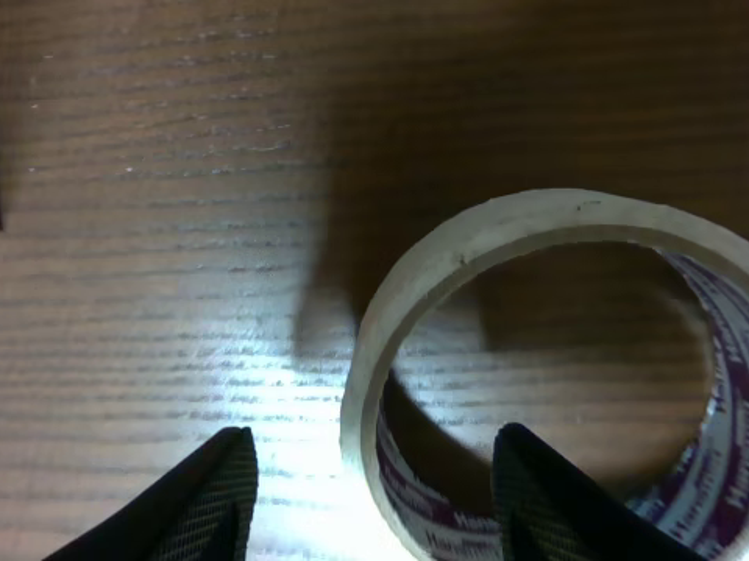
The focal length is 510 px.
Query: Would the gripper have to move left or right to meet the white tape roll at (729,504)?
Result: My answer: right.
